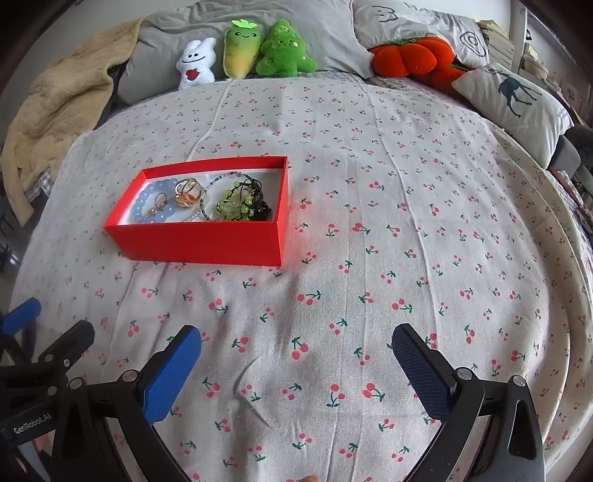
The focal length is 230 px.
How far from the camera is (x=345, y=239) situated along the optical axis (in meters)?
0.21

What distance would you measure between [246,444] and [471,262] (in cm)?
26.9

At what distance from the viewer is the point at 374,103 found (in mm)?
354

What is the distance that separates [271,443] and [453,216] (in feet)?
0.99

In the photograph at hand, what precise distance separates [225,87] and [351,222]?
421 millimetres

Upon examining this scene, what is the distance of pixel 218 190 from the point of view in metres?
0.21

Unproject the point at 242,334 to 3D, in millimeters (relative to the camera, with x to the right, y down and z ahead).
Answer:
(-43, 58, 170)

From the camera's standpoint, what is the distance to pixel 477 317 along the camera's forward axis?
0.17m

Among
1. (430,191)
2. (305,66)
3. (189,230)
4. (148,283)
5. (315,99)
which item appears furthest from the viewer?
(305,66)

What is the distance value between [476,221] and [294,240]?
0.24m

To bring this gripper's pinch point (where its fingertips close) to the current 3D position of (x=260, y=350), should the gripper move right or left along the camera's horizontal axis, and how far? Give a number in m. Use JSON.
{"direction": "left", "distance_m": 0.029}

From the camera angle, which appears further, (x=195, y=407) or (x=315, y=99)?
(x=315, y=99)

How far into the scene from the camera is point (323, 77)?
0.48 meters

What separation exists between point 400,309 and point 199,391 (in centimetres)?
17.5

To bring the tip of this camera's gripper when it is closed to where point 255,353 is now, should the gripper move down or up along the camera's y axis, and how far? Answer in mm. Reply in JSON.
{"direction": "down", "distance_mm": 34}

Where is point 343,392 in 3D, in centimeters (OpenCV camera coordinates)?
(3.1, 9.1, 13.9)

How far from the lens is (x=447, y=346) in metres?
0.16

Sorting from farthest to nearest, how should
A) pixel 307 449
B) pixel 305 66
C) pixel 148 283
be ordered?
1. pixel 305 66
2. pixel 148 283
3. pixel 307 449

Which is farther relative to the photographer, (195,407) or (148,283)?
(148,283)

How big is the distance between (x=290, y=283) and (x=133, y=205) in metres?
0.19

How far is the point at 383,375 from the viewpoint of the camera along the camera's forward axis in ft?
0.49

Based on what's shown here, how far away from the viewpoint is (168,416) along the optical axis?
0.13 metres

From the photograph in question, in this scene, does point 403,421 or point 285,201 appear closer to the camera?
point 403,421

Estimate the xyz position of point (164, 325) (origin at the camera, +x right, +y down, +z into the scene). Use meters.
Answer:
(-0.118, 0.057, 0.173)

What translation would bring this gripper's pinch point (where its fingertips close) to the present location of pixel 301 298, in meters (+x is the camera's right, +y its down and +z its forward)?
(0.001, -0.006, 0.055)

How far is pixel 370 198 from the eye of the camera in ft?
0.81

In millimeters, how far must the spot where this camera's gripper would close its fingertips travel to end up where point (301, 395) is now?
57
